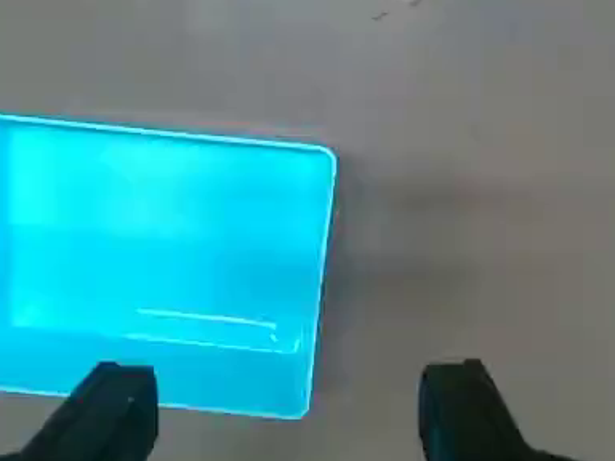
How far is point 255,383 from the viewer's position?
60.3 centimetres

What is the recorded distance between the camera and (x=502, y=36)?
55.4cm

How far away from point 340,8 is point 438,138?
15.2 cm

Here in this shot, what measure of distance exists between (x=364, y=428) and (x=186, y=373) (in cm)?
19.8

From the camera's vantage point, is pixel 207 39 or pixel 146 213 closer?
pixel 207 39

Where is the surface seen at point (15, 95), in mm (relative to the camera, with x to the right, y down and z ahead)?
(-276, -128, 585)

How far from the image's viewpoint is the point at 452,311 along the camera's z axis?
0.627 meters

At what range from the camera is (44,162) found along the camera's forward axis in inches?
23.63

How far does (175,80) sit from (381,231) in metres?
0.244

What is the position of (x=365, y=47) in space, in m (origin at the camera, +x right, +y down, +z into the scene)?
(0.054, -0.170, 0.561)

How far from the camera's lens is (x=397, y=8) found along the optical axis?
1.808 ft

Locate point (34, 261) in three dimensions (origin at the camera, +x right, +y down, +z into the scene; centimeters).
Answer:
(-27.0, 3.0, 62.8)

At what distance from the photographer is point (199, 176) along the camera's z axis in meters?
0.598

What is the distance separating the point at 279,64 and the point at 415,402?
36.8cm

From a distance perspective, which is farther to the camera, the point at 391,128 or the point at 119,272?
the point at 119,272

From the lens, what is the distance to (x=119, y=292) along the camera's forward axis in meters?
0.633

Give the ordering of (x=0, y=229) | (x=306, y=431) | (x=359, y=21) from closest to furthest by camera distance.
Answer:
(x=359, y=21)
(x=0, y=229)
(x=306, y=431)

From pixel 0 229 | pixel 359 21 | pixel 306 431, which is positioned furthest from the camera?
pixel 306 431

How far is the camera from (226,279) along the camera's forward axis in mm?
625

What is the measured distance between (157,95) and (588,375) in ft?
1.696

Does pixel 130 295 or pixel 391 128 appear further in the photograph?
pixel 130 295

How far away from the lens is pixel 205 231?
612mm

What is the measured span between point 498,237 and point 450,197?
0.208ft
